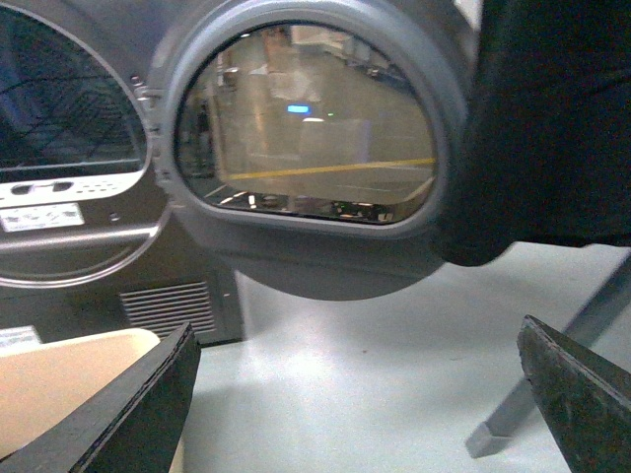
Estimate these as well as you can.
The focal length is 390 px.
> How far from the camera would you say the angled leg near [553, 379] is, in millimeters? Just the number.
84
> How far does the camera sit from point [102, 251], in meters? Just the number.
0.66
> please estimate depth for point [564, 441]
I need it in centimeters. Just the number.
8
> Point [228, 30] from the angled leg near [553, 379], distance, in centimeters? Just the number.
42
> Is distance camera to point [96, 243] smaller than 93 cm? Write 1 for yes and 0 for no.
1
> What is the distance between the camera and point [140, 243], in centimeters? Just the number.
67
